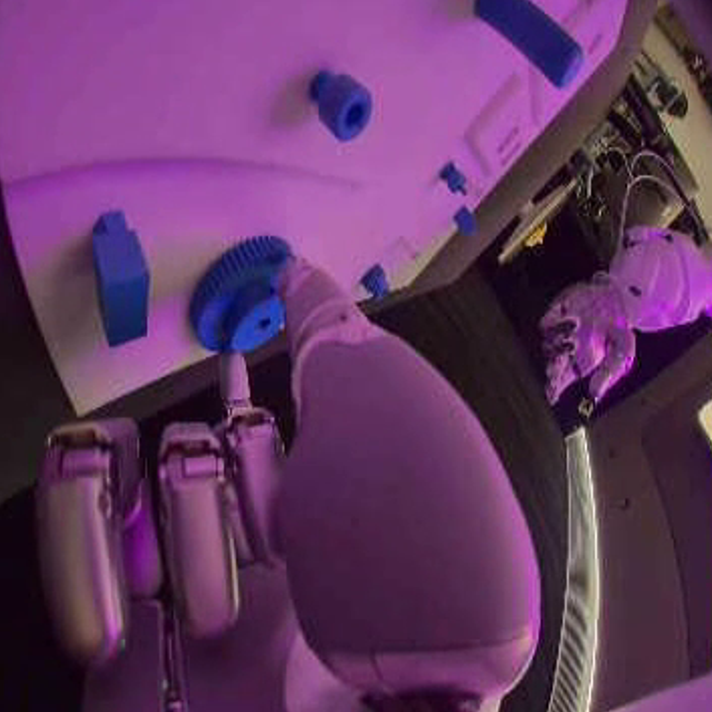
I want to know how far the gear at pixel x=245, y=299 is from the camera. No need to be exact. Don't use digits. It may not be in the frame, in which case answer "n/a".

twelve centimetres

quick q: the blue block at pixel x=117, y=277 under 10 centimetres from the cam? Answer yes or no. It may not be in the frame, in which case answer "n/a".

yes

